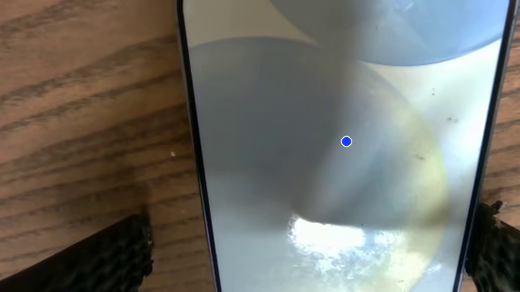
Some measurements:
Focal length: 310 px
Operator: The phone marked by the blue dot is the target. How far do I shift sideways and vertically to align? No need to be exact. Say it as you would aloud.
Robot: right by thirteen millimetres, up by thirty-four millimetres
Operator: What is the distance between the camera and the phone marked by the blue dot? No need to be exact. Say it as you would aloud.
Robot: seventy-eight millimetres
